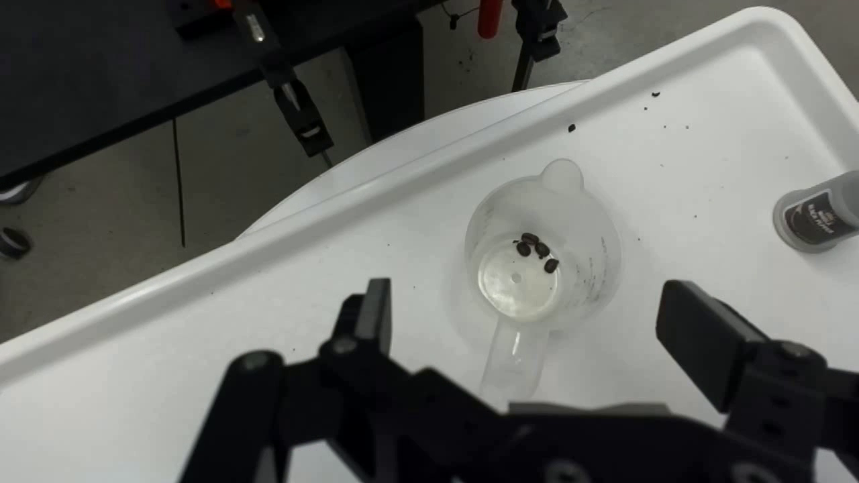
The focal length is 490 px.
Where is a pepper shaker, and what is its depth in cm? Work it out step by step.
Pixel: (815, 217)
Edges: (812, 186), (833, 247)
Size in the image = √((833 - 812)² + (247 - 186)²) = 65 px
Real size ≈ 4.3 cm
Distance from the camera = focal length × real size / size in the image = 490 × 4.3 / 65 = 32.4 cm
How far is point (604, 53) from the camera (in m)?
1.258
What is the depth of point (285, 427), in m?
0.104
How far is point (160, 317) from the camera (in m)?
0.355
